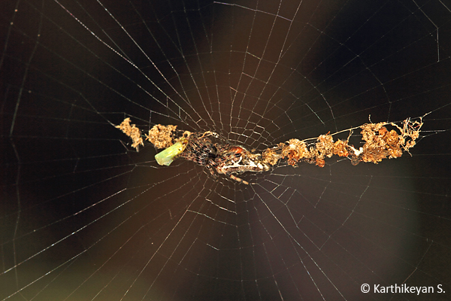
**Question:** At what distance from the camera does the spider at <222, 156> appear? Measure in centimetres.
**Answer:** 4 cm

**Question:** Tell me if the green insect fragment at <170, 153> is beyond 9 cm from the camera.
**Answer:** No

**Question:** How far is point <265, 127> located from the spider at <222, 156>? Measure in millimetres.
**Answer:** 10 mm

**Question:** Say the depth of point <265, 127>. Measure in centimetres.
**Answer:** 5 cm

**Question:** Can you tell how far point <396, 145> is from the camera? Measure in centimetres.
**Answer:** 4 cm

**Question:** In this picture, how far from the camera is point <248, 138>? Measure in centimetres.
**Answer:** 5 cm

